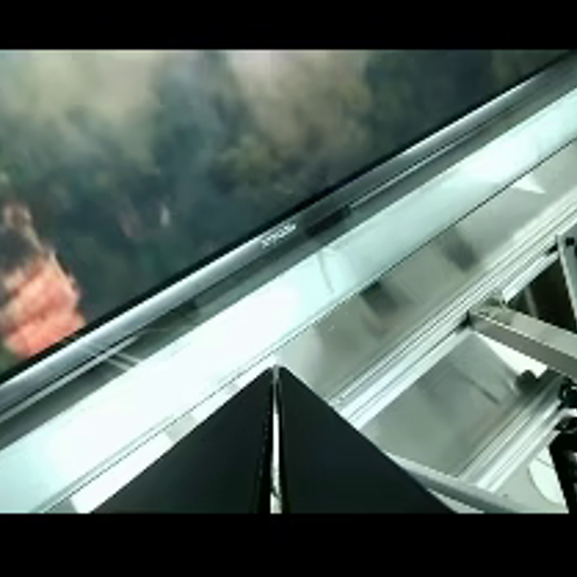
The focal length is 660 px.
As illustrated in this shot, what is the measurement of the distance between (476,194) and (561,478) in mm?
265

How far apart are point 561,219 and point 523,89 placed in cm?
11.6

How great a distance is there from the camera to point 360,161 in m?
0.471

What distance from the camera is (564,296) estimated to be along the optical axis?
0.572m

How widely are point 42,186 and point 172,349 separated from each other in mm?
113

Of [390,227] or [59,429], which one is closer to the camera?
[59,429]

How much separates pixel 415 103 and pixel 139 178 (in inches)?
9.08

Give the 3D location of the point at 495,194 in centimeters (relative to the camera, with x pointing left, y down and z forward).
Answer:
(-16.4, -7.4, 52.9)

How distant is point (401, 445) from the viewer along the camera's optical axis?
0.482 meters

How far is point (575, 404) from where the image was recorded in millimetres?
568

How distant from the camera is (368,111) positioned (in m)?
0.468

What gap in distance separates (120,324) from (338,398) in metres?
0.155

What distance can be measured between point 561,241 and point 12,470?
0.450 m

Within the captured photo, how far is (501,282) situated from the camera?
51.8cm

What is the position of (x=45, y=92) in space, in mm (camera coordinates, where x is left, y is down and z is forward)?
(124, -100, 336)

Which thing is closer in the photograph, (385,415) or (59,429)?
(59,429)

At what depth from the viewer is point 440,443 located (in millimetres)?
507

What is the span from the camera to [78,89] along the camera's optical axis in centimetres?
34.6

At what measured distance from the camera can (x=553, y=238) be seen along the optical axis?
1.817 ft

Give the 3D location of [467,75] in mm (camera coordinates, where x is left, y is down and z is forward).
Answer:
(-142, -168, 529)
